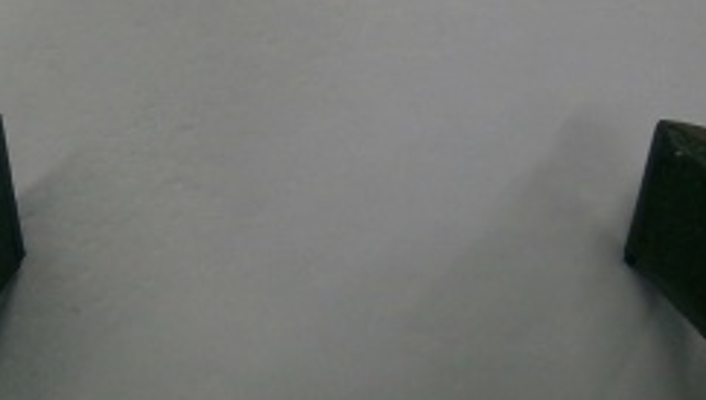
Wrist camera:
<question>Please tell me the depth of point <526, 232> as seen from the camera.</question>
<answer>104 millimetres</answer>
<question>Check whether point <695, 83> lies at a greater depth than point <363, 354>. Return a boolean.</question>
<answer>True</answer>
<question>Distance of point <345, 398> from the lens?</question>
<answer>91 millimetres</answer>
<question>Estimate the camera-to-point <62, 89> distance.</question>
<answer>102 millimetres</answer>
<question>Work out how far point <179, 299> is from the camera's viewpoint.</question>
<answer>93 millimetres</answer>
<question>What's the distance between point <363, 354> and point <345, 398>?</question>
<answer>7 millimetres</answer>
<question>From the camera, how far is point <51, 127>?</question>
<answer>99 millimetres</answer>
